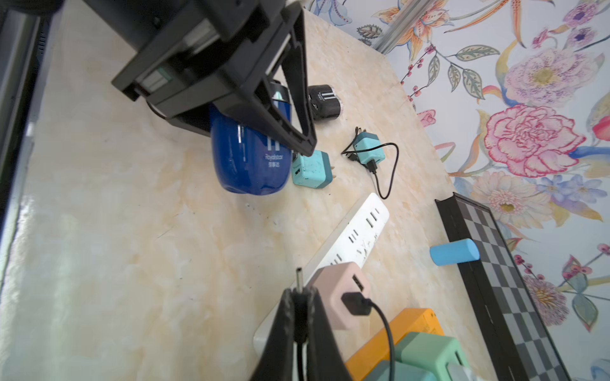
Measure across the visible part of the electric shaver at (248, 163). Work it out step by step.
Real size ≈ 4.9 cm
Edge pixels: (211, 143), (285, 183)
Size in the image = √((285 - 211)² + (183 - 143)²) = 84 px
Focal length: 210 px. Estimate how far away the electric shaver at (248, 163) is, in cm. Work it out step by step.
Depth = focal length · real size / size in the image = 210 · 4.9 / 84 = 12.2 cm
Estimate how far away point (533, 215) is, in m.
0.455
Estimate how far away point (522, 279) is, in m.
0.429
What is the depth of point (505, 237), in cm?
49.2
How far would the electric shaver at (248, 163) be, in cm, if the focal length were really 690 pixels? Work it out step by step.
Depth = focal length · real size / size in the image = 690 · 4.9 / 84 = 40.3 cm
